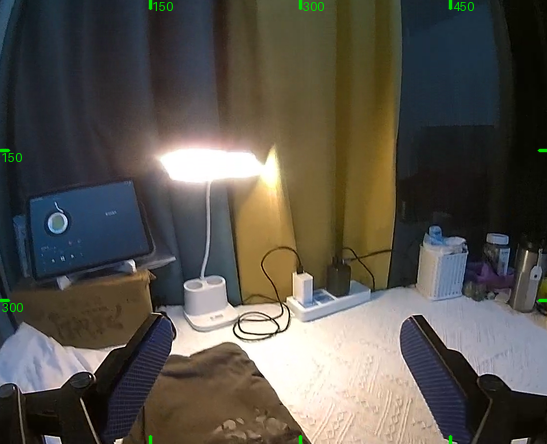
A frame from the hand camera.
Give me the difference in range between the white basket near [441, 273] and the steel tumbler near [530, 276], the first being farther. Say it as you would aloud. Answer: Fourteen centimetres
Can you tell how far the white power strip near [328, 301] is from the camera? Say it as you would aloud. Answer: Sixty-one centimetres
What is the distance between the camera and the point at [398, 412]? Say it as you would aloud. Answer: Thirty-three centimetres
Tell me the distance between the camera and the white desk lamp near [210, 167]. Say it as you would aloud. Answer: Fifty centimetres
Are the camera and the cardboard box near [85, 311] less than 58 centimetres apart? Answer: Yes
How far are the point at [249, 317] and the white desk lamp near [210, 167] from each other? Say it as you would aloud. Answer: Thirty-one centimetres
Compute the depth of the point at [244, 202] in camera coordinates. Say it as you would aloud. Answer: Fifty-nine centimetres
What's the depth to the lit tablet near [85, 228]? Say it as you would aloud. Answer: Forty-eight centimetres
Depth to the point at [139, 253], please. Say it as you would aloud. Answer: Fifty-one centimetres
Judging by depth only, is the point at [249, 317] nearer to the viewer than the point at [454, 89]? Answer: Yes
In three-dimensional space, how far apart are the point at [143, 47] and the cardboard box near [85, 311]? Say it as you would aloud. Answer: Forty-seven centimetres
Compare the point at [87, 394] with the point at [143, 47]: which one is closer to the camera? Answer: The point at [87, 394]
